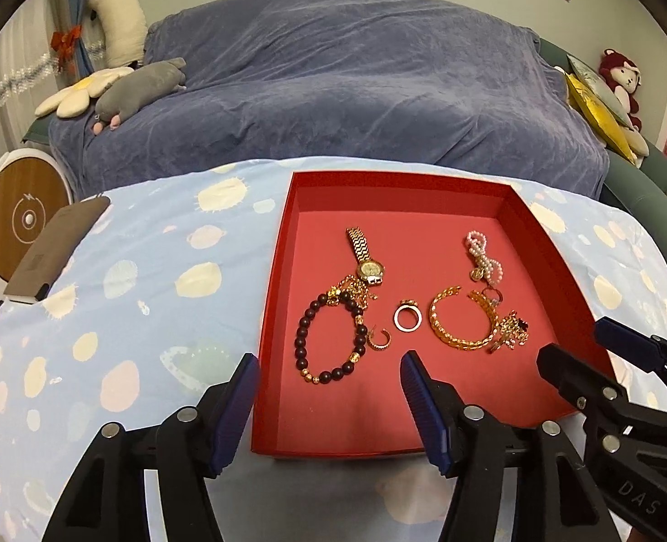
I'm trying to figure out if the surface at 94,228 or the surface at 371,427 is closer to the camera. Which?
=> The surface at 371,427.
What's the straight distance from the surface at 371,427 over to the surface at 143,144?
=> About 0.98 meters.
Tell me the distance between the camera and the surface at 125,111.
=> About 0.70 meters.
Depth check: is the surface at 395,438 in front of the surface at 391,109 from the camera's point of view?
=> Yes.
Would the surface at 491,266 be more than 0.091 meters from the camera in this shot?
=> Yes.
What's the camera's distance to the surface at 143,144?
=> About 0.69 meters.
How far apart, point to point, are the surface at 395,438 and the surface at 391,109?
=> About 0.79 meters.
